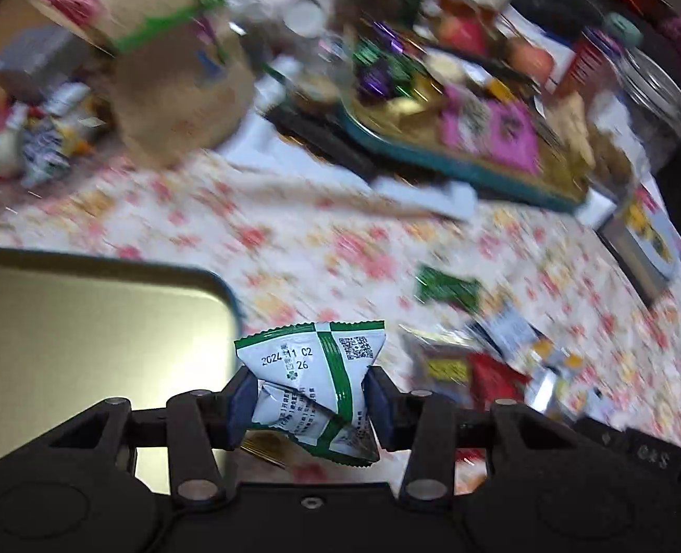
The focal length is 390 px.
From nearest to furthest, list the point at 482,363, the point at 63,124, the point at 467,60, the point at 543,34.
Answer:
the point at 482,363
the point at 63,124
the point at 467,60
the point at 543,34

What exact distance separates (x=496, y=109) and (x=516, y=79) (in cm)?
11.0

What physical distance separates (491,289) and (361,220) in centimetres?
13.1

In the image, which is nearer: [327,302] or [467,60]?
[327,302]

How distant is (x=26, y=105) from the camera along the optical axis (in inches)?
11.42

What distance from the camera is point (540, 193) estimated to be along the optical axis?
35.3 cm

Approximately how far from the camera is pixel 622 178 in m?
0.41

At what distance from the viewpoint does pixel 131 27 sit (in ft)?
0.75

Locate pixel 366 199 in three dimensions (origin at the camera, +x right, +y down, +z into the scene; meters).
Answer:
(0.022, -0.065, 0.326)

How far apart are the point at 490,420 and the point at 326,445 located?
0.07 m

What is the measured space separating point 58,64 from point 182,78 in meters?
0.16

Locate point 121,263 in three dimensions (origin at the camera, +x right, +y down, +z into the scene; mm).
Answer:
(-162, -11, 256)

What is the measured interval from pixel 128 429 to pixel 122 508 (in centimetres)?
3.5

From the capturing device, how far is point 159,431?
85mm

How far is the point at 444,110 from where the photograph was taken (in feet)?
1.12

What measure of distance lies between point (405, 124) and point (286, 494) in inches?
12.77

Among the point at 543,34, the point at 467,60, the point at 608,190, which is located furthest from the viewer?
the point at 543,34

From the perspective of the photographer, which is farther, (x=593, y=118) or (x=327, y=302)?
(x=593, y=118)

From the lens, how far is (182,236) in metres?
0.30

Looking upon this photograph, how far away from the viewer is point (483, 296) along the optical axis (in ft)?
1.06

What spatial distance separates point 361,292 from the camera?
0.31 m

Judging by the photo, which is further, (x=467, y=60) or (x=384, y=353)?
(x=467, y=60)

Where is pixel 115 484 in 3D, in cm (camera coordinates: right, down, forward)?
(-3.9, 3.6, 5.2)
